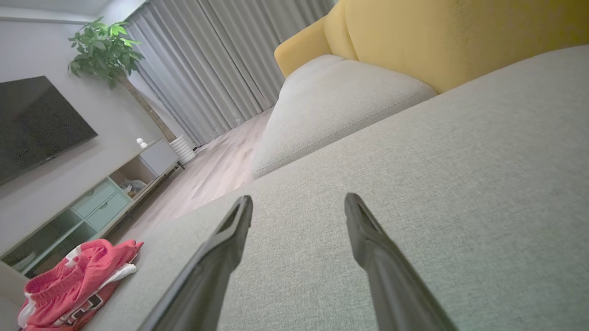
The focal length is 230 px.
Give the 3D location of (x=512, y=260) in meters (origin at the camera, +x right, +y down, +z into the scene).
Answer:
(0.148, 0.052, 0.148)

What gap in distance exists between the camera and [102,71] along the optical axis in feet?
9.070

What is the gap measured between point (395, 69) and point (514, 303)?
0.883 m

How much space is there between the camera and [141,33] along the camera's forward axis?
10.728 ft

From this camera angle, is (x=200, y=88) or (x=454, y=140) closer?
(x=454, y=140)

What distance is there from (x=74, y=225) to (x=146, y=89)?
2579 millimetres

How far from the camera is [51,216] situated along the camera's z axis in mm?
1645

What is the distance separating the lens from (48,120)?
2037 millimetres

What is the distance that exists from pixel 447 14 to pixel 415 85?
16.3 cm

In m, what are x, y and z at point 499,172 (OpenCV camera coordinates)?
(0.186, -0.011, 0.202)

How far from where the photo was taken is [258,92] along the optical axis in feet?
12.011

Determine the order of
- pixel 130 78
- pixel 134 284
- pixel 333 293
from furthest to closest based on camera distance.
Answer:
pixel 130 78, pixel 134 284, pixel 333 293

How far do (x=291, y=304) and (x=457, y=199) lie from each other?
6.93 inches

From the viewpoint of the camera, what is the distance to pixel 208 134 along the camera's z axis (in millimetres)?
4023

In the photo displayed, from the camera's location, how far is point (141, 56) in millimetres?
2792

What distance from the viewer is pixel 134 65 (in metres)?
2.783

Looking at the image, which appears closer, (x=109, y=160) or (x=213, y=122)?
(x=109, y=160)

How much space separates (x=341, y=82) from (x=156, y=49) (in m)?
3.747

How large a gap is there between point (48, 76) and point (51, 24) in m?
0.825

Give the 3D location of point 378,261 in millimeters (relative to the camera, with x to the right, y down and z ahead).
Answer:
(27, 25, 73)

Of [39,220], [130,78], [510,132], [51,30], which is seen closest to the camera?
[510,132]

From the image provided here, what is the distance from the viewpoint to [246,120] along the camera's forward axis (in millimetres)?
3875

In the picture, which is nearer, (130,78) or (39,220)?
(39,220)
